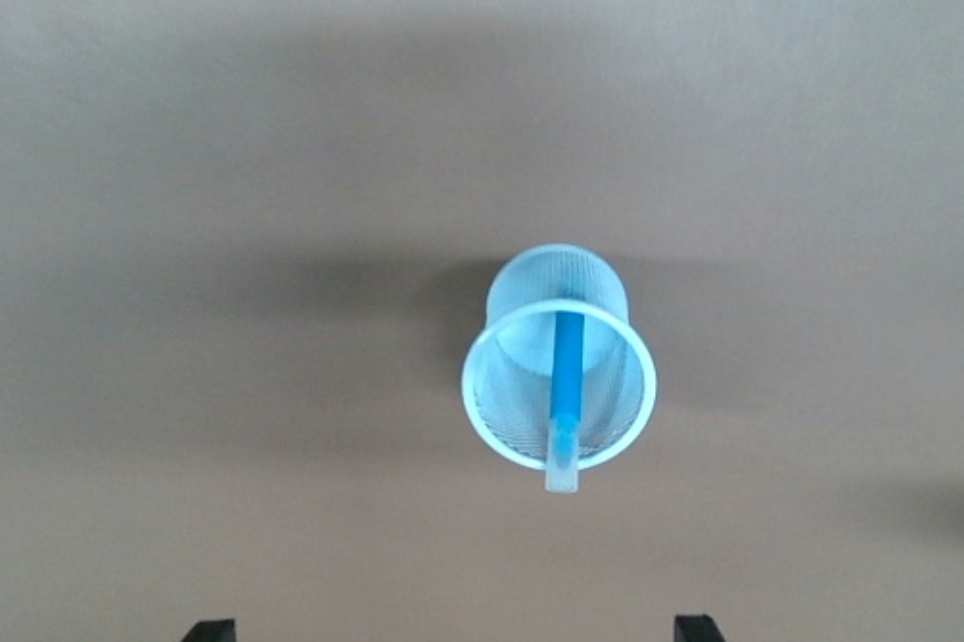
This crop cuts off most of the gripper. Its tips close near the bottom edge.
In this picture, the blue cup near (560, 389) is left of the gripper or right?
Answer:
Confirmed: right.
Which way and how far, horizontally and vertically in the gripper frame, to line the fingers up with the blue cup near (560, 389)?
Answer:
You'd move 3.9 cm to the right and 2.2 cm up.
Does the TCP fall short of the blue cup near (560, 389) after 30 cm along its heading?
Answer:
no
